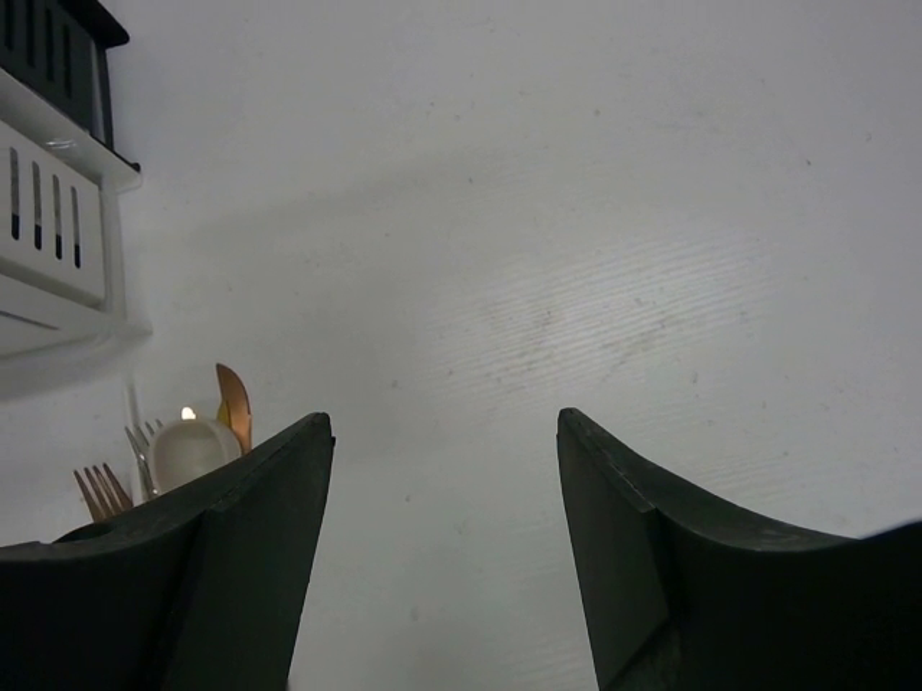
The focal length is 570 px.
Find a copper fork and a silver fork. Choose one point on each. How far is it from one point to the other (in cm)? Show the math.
Copper fork: pixel (107, 500), depth ≈ 32.7 cm
Silver fork: pixel (139, 439), depth ≈ 33.3 cm
Gap across the image ≈ 3.7 cm
Depth gap = 33.3 - 32.7 = 0.6 cm
Total distance = √(gap across the image² + depth gap²) = √(3.7² + 0.6²) = 3.7 cm
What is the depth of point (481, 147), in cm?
34.7
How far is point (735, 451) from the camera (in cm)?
30.0
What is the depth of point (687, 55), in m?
0.346
